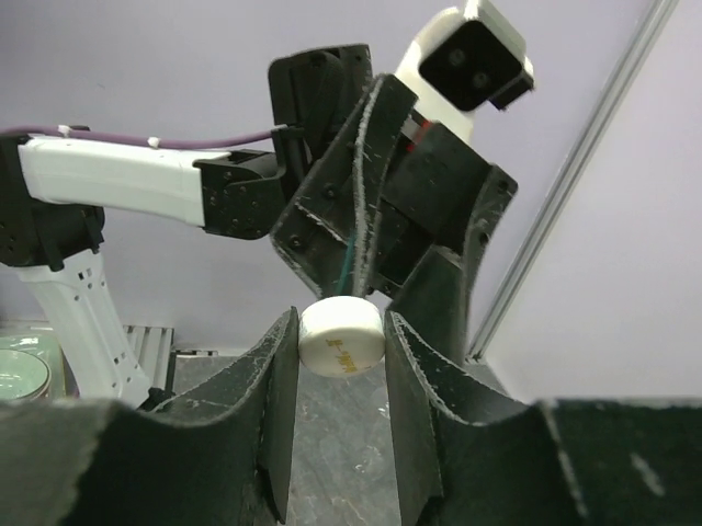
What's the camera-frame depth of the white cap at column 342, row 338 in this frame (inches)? The white cap at column 342, row 338 is at a depth of 5.2 in.
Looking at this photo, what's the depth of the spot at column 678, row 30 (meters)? The spot at column 678, row 30 appears at a camera distance of 0.719 m.
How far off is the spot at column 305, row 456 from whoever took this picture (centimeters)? The depth of the spot at column 305, row 456 is 68.5 cm.
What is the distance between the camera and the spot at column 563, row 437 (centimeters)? The spot at column 563, row 437 lies at roughly 3.5 cm from the camera.
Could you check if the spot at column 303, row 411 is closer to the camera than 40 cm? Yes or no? No.
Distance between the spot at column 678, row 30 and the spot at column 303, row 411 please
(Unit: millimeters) The estimated distance from the spot at column 303, row 411 to the spot at column 678, row 30 is 918 mm.
